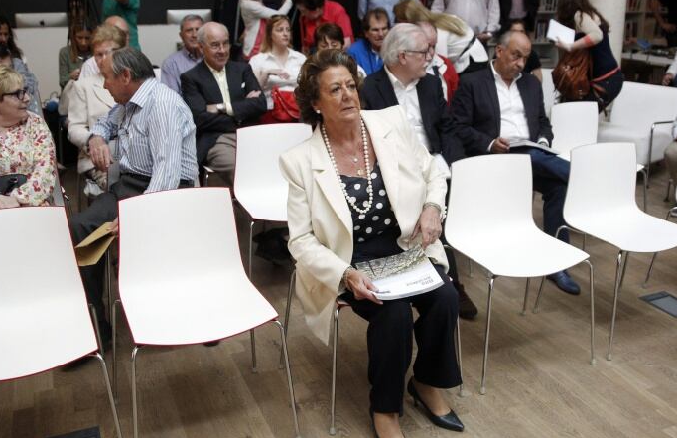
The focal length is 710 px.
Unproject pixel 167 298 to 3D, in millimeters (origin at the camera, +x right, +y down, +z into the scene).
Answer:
(-658, 305, 2736)

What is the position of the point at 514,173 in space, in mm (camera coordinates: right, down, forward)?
(838, -217, 3343)

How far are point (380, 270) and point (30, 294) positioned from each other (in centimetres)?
131

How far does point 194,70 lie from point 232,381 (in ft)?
6.99

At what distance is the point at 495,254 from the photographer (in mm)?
3139

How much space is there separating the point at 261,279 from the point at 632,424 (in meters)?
2.12

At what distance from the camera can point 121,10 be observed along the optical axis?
6209 millimetres

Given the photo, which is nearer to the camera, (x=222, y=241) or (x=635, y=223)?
(x=222, y=241)

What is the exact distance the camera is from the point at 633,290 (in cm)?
388

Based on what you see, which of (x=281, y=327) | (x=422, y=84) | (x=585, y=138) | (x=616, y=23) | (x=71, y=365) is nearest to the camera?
(x=281, y=327)

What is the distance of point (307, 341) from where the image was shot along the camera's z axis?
3.38 meters

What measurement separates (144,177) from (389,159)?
4.36 feet

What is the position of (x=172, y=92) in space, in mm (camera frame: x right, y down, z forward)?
(-778, -591, 3320)

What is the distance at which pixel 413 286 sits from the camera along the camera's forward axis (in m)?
2.54

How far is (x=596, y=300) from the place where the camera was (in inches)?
148

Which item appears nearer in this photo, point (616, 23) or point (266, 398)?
point (266, 398)

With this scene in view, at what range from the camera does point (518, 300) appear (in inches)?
150

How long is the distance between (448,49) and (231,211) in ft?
9.72

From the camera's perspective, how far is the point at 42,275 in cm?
267

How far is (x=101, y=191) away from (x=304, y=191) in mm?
1660

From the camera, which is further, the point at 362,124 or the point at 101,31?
the point at 101,31

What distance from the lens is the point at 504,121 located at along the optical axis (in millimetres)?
4096

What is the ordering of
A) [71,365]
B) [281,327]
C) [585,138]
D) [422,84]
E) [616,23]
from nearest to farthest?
[281,327], [71,365], [422,84], [585,138], [616,23]
